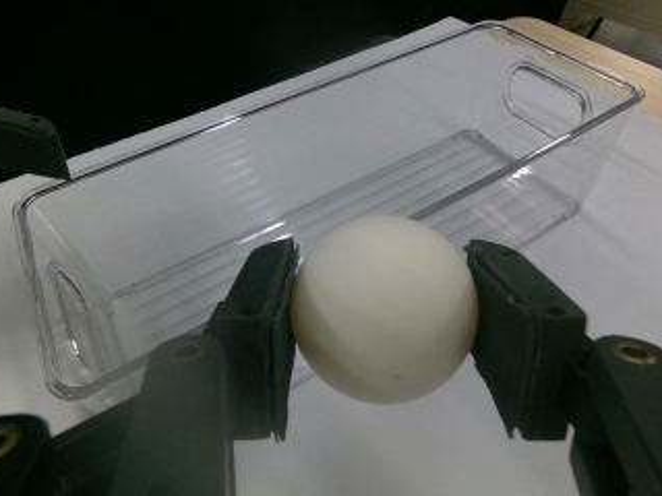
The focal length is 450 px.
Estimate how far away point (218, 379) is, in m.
0.064
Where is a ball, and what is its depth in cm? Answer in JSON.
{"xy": [383, 311], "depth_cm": 8.4}
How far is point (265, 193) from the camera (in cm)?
24.7
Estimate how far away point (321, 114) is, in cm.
23.1
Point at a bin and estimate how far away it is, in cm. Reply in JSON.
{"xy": [317, 187], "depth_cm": 26.7}
